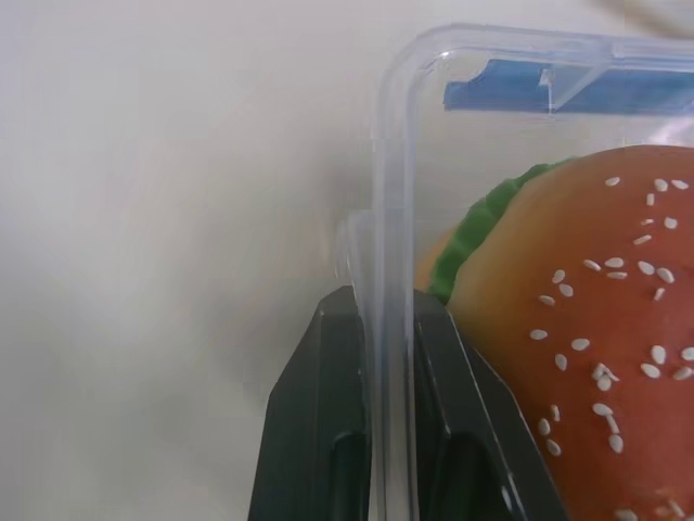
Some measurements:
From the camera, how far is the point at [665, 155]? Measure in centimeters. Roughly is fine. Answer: 8 centimeters.
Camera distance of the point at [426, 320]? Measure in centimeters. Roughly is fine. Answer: 8 centimeters.
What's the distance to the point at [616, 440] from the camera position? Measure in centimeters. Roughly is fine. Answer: 6 centimeters.
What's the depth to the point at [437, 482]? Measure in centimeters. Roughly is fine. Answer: 6 centimeters.
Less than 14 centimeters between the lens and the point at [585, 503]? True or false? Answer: True.
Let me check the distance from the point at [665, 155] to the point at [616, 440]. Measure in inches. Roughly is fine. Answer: 2 inches.
